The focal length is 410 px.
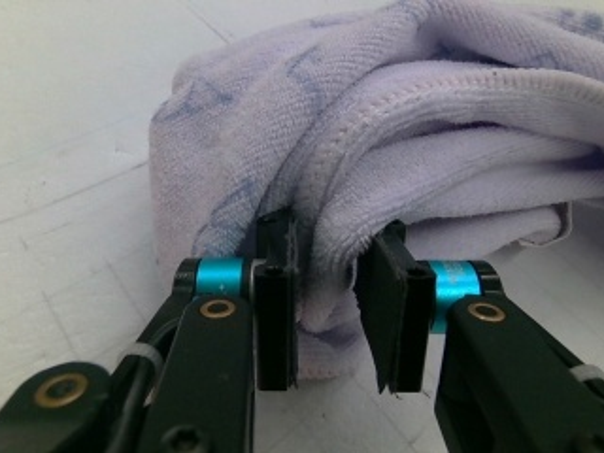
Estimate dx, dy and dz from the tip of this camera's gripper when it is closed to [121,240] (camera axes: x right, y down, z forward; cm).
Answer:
(-6.5, -0.3, 1.9)

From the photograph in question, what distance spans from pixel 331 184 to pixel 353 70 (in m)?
0.03

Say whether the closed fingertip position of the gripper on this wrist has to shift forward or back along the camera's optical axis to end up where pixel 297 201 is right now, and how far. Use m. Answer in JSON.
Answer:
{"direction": "back", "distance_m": 0.021}

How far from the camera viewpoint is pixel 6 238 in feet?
0.41

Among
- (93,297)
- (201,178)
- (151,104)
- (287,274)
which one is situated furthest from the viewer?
(151,104)

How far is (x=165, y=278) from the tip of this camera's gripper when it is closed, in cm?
4.8

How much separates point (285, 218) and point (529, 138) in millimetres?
56

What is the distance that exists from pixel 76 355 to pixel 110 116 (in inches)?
3.83

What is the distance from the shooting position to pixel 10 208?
0.13 meters

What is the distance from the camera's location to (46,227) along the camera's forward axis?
0.13 metres

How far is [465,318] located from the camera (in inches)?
2.75

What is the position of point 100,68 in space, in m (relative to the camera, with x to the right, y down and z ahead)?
(-0.089, -0.070, 0.178)

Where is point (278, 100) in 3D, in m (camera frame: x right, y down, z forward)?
(-0.005, -0.027, 0.088)

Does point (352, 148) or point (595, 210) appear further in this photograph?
point (595, 210)

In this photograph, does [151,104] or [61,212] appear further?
[151,104]

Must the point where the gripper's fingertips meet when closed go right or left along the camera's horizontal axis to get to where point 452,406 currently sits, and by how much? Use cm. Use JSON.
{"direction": "right", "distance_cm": 2.2}

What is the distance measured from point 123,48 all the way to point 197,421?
19.0 cm

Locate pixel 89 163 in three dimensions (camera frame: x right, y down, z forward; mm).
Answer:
(-78, -23, 148)

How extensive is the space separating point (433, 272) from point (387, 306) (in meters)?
0.01

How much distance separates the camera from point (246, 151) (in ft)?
0.29

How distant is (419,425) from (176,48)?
18.7 cm

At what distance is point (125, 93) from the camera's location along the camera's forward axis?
17.1 centimetres

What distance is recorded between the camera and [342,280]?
9.3 centimetres

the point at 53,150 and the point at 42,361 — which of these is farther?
the point at 53,150

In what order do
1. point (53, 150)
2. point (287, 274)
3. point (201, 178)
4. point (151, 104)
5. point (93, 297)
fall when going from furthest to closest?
point (151, 104)
point (53, 150)
point (93, 297)
point (201, 178)
point (287, 274)

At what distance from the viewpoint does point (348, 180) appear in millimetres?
92

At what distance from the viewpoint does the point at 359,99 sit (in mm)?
88
